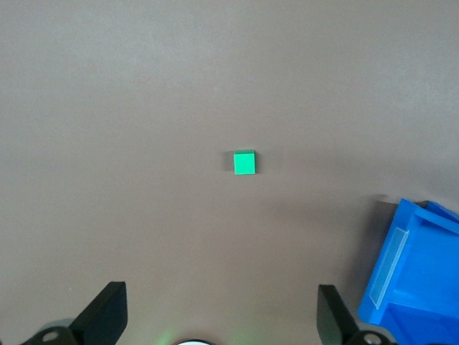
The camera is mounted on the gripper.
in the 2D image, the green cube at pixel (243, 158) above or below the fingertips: Above.
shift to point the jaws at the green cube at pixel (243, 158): 1 centimeter to the right / 7 centimeters up.
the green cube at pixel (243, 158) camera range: 57 centimeters.
